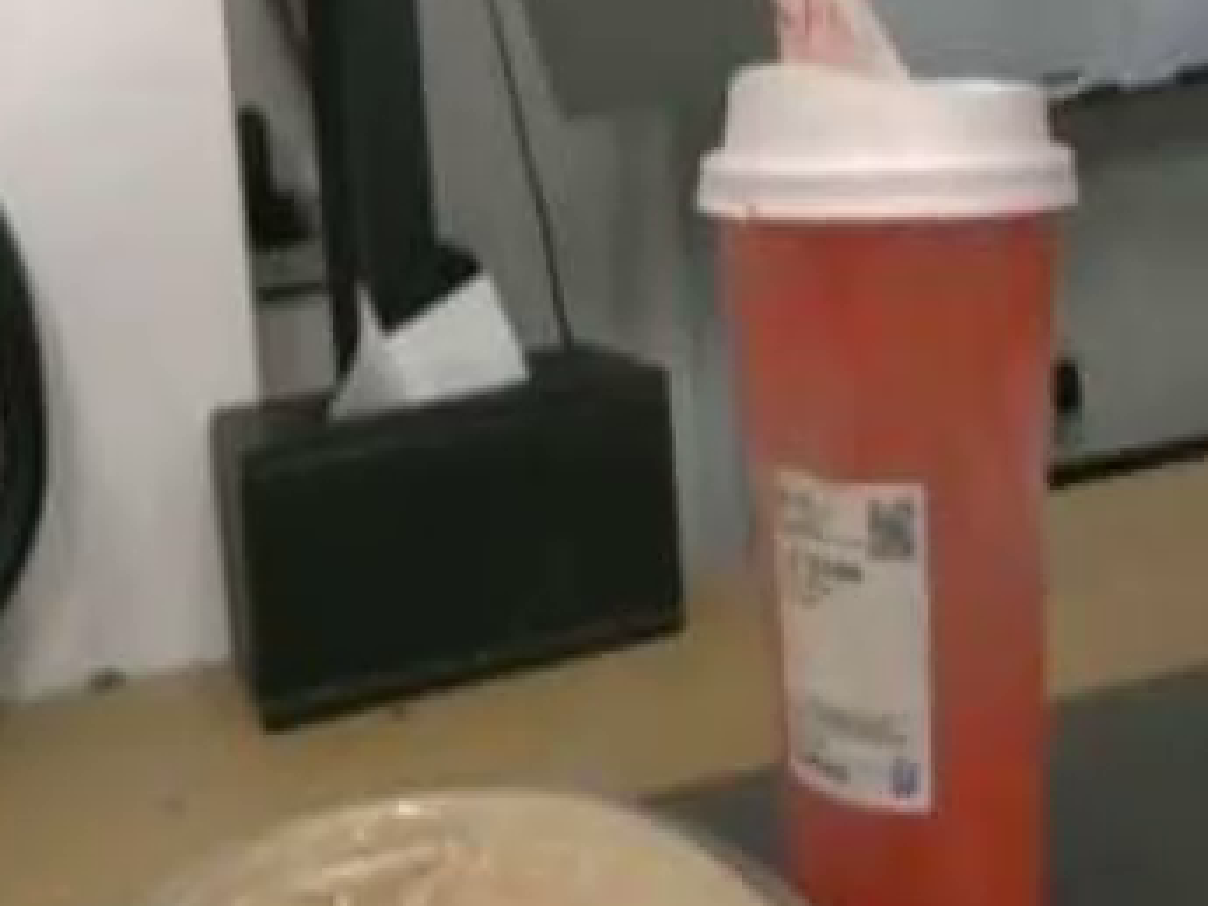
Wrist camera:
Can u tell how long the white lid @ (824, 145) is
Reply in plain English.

The actual length of the white lid @ (824, 145) is close to 7.3 centimetres.

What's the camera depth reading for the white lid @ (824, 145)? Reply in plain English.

The distance between the lens and the white lid @ (824, 145) is 36.8 centimetres.

